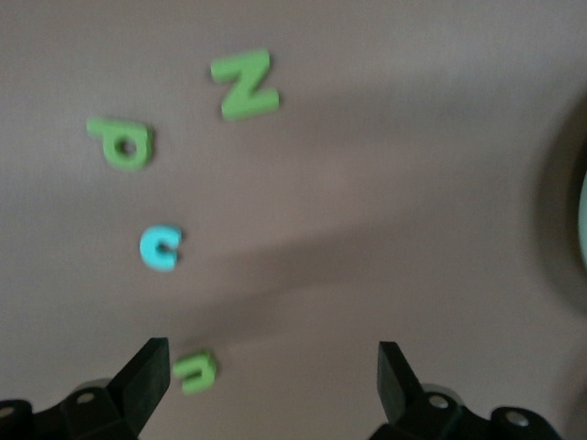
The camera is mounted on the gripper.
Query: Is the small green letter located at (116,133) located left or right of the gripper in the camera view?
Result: left
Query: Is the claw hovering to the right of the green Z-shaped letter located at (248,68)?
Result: yes
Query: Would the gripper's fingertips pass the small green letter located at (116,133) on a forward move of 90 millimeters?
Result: yes
